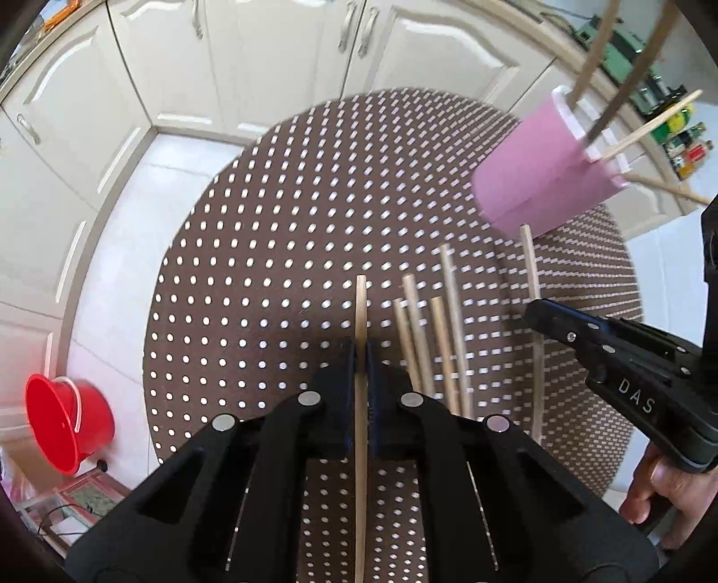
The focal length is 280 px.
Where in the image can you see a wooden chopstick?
[360,310]

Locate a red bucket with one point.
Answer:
(67, 426)

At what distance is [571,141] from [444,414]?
15.0 cm

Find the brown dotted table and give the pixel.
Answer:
(269, 269)

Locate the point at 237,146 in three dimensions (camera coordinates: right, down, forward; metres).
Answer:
(-0.478, -0.504, 0.906)

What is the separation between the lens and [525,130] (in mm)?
137

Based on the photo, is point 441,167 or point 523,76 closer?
point 441,167

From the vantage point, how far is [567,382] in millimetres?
179

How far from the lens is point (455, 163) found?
0.205m

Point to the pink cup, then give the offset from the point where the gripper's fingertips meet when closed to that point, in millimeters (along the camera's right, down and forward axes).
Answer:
(539,180), offset (113, -96, 10)

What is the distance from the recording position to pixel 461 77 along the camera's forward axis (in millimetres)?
474

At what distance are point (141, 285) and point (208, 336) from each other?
0.873 meters

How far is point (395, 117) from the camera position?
20.6 centimetres

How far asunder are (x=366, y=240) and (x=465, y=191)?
3.73 inches

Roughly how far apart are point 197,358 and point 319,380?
0.092 m

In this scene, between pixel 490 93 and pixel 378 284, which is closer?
pixel 378 284

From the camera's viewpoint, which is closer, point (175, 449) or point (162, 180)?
point (175, 449)

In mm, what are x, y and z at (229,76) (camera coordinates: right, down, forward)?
(-376, -576, 572)

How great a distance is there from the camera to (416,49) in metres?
0.434

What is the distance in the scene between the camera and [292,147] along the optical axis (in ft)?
0.580

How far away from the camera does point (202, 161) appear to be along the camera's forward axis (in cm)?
86.5
